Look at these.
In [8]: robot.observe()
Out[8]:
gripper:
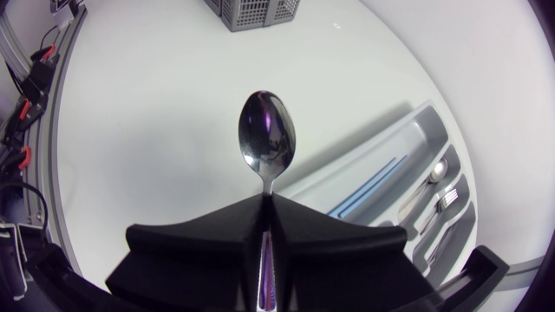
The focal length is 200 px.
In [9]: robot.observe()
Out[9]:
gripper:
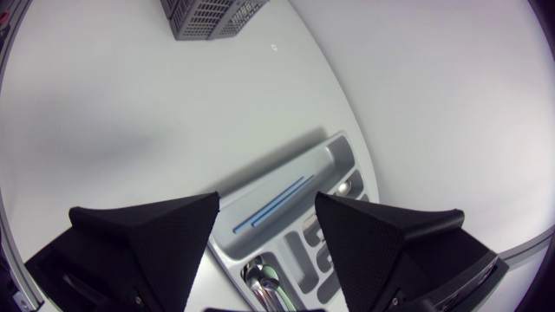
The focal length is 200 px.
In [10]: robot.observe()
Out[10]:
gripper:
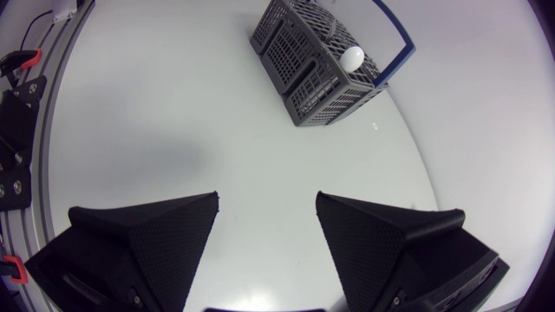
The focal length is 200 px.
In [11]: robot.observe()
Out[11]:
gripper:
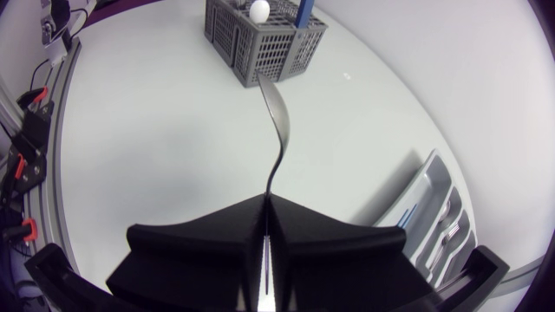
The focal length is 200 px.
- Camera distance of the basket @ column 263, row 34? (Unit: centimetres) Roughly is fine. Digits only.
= 24
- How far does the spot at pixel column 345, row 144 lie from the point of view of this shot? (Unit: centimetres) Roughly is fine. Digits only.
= 32
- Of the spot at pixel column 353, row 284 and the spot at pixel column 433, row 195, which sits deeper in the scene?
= spot at pixel column 433, row 195
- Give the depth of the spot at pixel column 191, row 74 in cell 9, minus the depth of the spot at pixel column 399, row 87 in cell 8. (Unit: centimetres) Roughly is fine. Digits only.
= -6
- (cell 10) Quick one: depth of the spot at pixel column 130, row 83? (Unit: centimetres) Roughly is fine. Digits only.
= 21
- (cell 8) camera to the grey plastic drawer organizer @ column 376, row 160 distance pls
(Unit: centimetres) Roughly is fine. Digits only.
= 27
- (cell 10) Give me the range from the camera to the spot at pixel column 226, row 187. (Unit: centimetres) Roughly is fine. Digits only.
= 21
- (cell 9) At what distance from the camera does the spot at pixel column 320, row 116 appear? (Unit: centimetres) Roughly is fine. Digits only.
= 49
